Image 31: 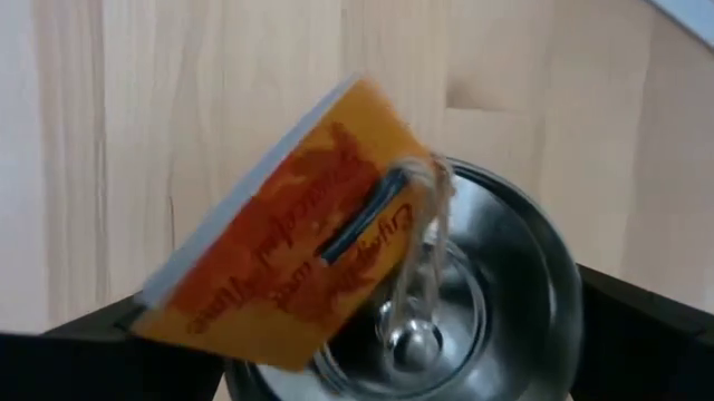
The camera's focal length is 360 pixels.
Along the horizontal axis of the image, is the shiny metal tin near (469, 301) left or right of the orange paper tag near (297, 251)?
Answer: right
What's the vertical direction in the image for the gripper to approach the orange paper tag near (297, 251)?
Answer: up
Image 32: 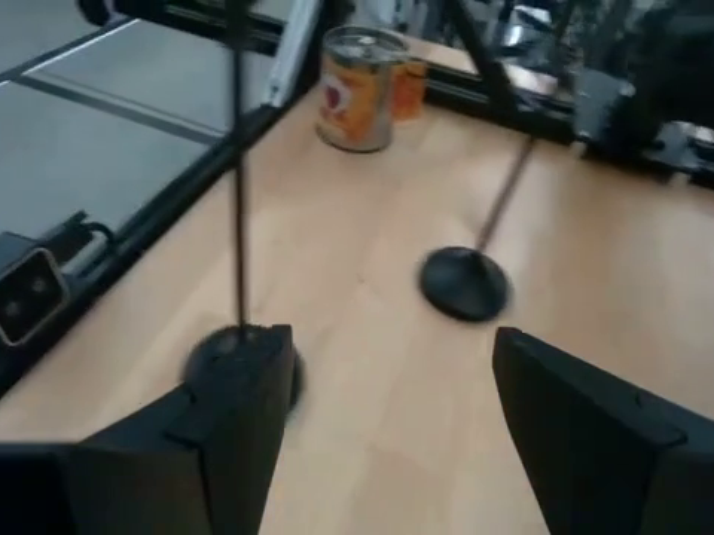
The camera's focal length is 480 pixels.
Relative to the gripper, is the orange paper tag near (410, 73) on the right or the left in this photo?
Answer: right
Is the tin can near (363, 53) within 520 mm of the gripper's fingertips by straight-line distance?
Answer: yep
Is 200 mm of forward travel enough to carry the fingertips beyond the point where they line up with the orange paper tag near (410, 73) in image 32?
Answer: nope
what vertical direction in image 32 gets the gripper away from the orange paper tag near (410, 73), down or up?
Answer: down
